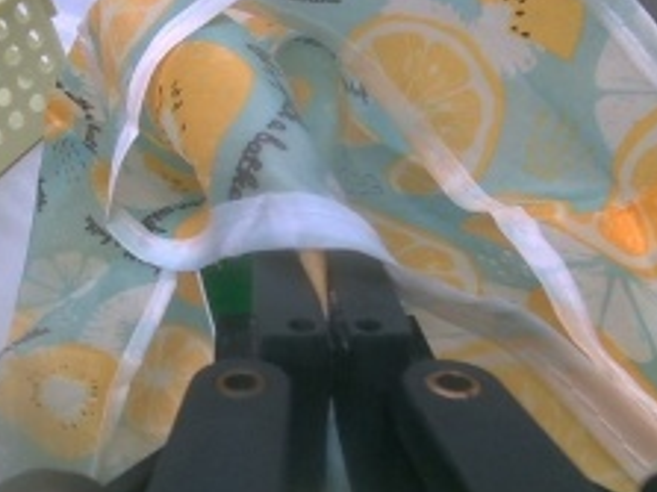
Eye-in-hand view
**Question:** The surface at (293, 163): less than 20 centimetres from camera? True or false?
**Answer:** True

